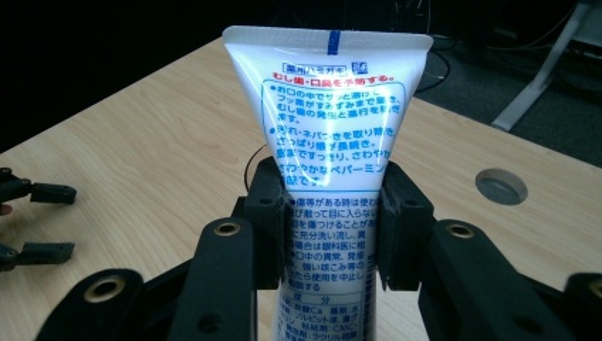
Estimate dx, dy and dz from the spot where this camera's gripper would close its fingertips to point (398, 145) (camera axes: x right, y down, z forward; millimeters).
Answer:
(112, -40, 265)

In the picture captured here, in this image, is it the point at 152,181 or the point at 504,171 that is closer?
the point at 504,171

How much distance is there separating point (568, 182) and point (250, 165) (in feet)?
1.146

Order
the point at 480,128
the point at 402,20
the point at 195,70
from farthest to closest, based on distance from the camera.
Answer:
the point at 402,20 > the point at 195,70 > the point at 480,128

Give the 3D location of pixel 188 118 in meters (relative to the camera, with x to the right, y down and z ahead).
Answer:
(-0.163, -0.077, 0.450)

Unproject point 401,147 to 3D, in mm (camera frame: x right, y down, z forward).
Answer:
(124, -30, 376)

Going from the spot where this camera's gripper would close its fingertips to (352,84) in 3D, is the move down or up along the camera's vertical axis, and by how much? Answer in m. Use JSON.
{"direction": "up", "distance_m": 0.033}

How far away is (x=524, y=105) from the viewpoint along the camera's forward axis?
127.6 centimetres

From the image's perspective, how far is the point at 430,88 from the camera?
1442 mm

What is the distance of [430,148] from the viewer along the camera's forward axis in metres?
0.371

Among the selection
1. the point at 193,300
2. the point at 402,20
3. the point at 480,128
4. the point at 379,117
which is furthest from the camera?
the point at 402,20

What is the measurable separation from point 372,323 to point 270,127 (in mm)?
68

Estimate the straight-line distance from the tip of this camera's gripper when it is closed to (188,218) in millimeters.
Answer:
262

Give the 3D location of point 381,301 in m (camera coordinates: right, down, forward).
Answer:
(0.070, 0.112, 0.263)

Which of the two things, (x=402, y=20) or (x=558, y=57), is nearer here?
(x=558, y=57)

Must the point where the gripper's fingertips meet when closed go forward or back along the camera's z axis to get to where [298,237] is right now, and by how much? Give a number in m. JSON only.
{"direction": "back", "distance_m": 0.023}

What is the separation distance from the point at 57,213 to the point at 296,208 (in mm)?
392

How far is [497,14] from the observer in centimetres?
122.9

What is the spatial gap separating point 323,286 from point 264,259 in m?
0.021

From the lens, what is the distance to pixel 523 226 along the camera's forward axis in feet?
0.968

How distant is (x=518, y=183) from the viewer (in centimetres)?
33.0

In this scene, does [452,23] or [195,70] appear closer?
[195,70]

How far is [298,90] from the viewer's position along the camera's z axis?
8.8 centimetres

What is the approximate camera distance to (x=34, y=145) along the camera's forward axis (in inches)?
17.52

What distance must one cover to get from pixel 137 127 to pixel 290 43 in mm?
431

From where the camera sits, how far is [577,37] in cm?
118.0

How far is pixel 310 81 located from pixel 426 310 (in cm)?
6.7
